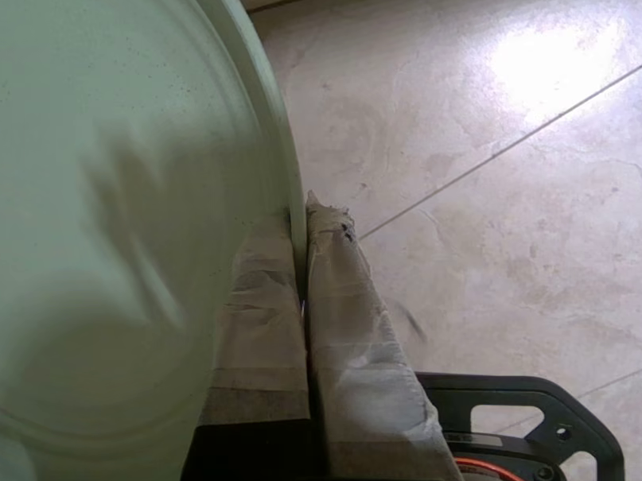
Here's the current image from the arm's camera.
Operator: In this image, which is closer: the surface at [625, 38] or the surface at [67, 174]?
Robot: the surface at [67, 174]
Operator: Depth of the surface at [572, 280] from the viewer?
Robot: about 66.8 centimetres
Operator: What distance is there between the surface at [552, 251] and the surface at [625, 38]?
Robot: about 24.7 centimetres
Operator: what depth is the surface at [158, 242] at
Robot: about 15.6 centimetres
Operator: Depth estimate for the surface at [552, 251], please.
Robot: about 66.5 centimetres
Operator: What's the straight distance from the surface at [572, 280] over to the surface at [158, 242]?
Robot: about 62.4 centimetres
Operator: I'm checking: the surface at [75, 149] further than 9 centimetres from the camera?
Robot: yes
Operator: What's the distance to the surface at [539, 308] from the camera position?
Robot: about 68.0 centimetres
